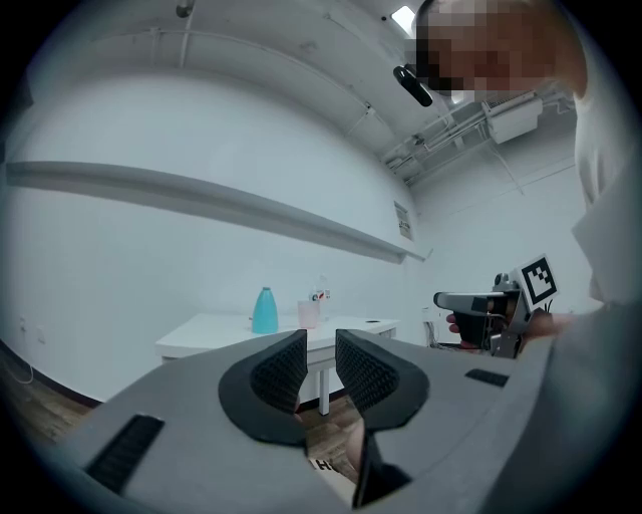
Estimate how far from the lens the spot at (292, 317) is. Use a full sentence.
Measured from the camera, the spot at (292, 317) is 79.6 centimetres away.
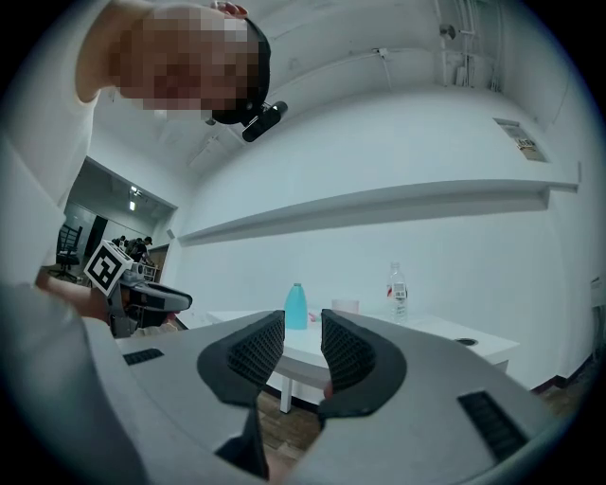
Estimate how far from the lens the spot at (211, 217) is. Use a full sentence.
Measured from the camera, the spot at (211, 217) is 180.7 centimetres away.
